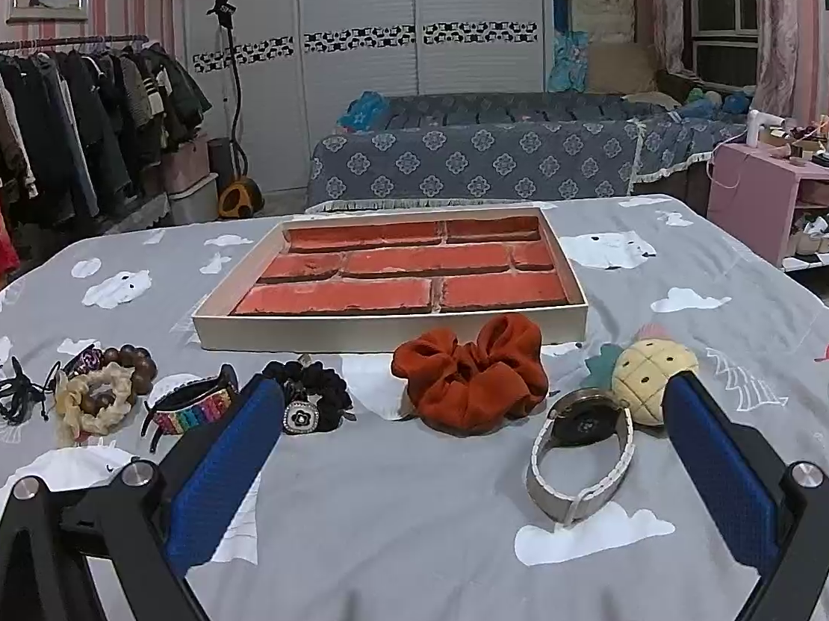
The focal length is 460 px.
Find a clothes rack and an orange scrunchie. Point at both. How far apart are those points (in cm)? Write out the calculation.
Clothes rack: at (110, 38), depth ~ 176.2 cm
Orange scrunchie: at (471, 385), depth ~ 26.8 cm
Difference across the image ~ 232.7 cm
Depth difference = 176.2 - 26.8 = 149.4 cm
Total distance = sqrt(difference across the image**2 + depth difference**2) = sqrt(232.7**2 + 149.4**2) = 276.5 cm
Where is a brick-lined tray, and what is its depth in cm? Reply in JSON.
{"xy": [355, 284], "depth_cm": 46.0}
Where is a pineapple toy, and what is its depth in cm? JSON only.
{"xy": [638, 372], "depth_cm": 25.8}
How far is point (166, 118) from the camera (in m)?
2.121
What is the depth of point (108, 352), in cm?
31.5
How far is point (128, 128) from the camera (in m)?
1.766
